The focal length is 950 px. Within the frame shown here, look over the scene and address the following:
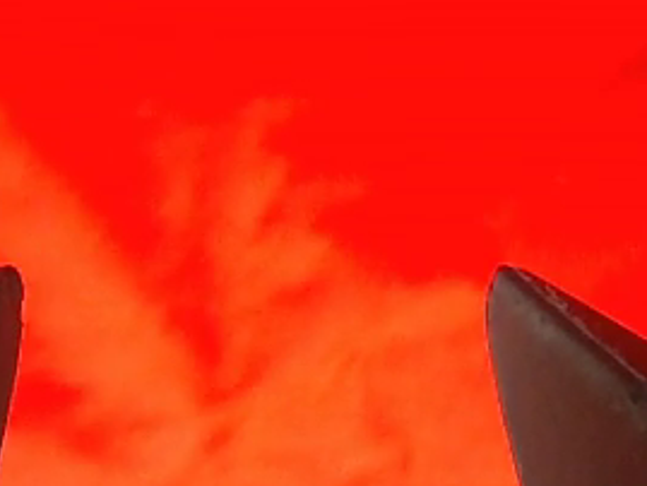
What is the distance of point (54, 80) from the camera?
0.661 ft

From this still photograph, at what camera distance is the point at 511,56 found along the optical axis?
181 millimetres

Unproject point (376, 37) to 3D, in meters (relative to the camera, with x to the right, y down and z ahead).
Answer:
(0.010, -0.040, 0.183)

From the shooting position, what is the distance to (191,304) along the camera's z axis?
0.773ft

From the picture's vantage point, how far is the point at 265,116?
0.20 metres

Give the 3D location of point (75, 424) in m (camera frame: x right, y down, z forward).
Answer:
(-0.071, 0.051, 0.269)

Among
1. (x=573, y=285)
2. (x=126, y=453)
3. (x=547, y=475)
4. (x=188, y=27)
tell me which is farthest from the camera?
(x=126, y=453)

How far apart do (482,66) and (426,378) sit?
0.283ft

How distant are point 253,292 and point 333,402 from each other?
0.04 m

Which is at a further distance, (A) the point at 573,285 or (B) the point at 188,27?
(A) the point at 573,285

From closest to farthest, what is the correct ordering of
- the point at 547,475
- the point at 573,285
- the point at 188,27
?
the point at 547,475 < the point at 188,27 < the point at 573,285

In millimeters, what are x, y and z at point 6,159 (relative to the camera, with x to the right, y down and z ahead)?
(-75, -20, 218)

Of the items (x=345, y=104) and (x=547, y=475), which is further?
(x=345, y=104)

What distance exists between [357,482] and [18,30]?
0.496ft

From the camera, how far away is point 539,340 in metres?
0.13

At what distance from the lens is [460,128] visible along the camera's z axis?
192mm

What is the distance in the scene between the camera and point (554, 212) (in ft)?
0.66

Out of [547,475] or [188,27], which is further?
[188,27]

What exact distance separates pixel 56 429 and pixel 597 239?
0.16 meters

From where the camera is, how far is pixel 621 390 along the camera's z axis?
98 millimetres

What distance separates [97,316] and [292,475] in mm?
73

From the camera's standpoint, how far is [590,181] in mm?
194
